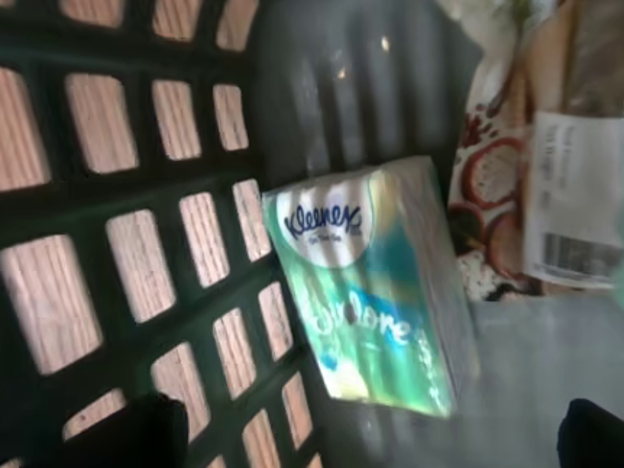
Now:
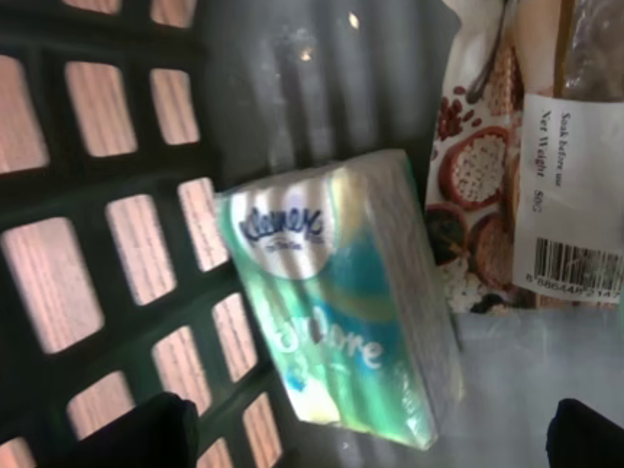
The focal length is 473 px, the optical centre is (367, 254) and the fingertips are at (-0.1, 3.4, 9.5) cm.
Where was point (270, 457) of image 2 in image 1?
[302, 432]
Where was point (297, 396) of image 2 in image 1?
[329, 374]
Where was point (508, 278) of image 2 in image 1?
[519, 269]
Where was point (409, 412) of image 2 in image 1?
[432, 383]
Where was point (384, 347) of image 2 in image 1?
[412, 326]
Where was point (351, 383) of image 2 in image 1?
[381, 359]
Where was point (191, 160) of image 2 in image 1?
[241, 164]
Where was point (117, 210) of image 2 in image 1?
[181, 206]
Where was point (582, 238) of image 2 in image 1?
[583, 232]
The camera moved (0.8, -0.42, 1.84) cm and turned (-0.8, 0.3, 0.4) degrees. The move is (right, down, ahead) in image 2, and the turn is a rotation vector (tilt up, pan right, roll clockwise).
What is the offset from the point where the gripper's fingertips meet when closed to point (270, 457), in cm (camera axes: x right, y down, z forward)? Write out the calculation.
Same point in image 1: (302, 432)
Lens distortion: small
Without the rotation = (302, 432) rotated by (0.8, -0.3, -0.4) degrees = (301, 425)
Parallax in y = 425 - 457 = -32 px
Pixels from centre = 425 - 254 = 171 px
Depth = (focal length * move down - pixels from centre * move ahead) / parallax = (473 * (-0.42) - 171 * 1.84) / (-32) = (-198.66 - 314.64) / (-32) = -513.3 / (-32) = 16.0 cm
Right of the camera = (x - centre x) * depth / focal length = (270 - 367) * 16.0 / 473 = -3.3 cm
Down from the camera = (y - centre y) * depth / focal length = (457 - 254) * 16.0 / 473 = 6.9 cm
Offset = (right, down, depth) - fingertips = (-3.3, 6.9, 16.0) - (-0.1, 3.4, 9.5) = (-3.2, 3.5, 6.5) cm
Between the fingers? no
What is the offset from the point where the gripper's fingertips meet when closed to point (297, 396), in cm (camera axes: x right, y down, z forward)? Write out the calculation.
Same point in image 1: (329, 374)
Lens distortion: small
Without the rotation = (329, 374) rotated by (0.8, -0.3, -0.4) degrees = (327, 367)
Parallax in x = 327 - 297 = 30 px
Pixels from centre = 327 - 367 = -40 px
Depth = (focal length * move right - pixels from centre * move ahead) / parallax = (473 * 0.8 - (-40) * 1.84) / 30 = (378.4 - (-73.6)) / 30 = 452 / 30 = 15.1 cm
Right of the camera = (x - centre x) * depth / focal length = (297 - 367) * 15.1 / 473 = -2.2 cm
Down from the camera = (y - centre y) * depth / focal length = (396 - 254) * 15.1 / 473 = 4.5 cm
Offset = (right, down, depth) - fingertips = (-2.2, 4.5, 15.1) - (-0.1, 3.4, 9.5) = (-2.1, 1.1, 5.6) cm
Between the fingers? no
